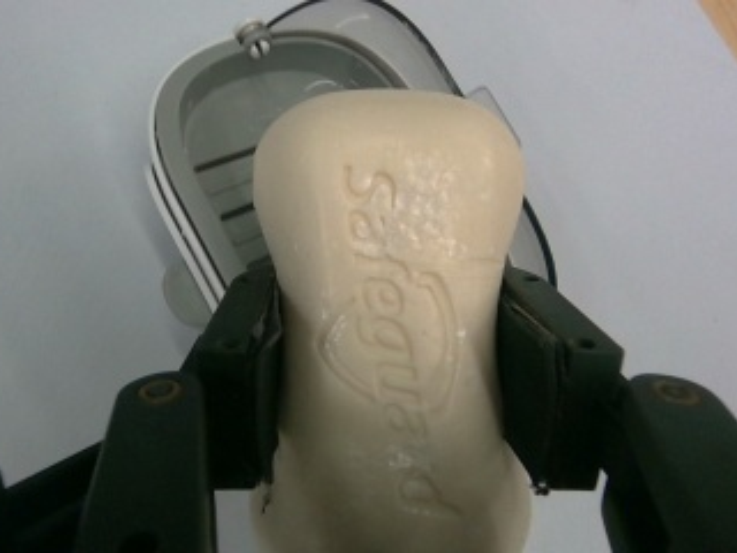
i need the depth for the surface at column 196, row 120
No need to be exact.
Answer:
14 centimeters
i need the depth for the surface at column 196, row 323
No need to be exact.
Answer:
17 centimeters
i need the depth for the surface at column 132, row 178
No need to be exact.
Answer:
18 centimeters
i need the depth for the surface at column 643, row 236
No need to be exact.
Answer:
22 centimeters
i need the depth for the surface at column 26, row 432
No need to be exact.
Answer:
16 centimeters
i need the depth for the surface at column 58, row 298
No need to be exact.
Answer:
17 centimeters
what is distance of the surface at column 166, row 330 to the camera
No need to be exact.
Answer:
17 centimeters
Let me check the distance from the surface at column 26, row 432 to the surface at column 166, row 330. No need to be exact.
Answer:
5 centimeters
